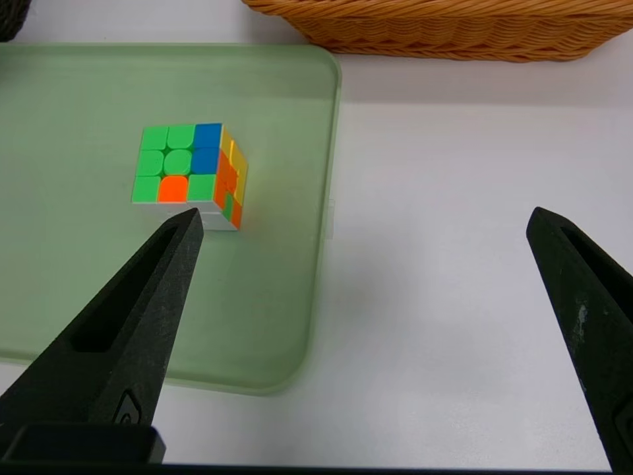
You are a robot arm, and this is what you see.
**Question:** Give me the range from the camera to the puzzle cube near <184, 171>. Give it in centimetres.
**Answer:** About 27.5 centimetres

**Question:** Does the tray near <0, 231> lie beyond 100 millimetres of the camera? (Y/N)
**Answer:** Y

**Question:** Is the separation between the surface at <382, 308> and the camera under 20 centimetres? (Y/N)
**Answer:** N

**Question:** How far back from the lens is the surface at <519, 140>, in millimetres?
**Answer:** About 314 millimetres

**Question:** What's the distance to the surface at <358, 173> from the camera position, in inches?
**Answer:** About 12.7 inches

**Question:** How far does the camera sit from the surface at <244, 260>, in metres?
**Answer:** About 0.312 metres

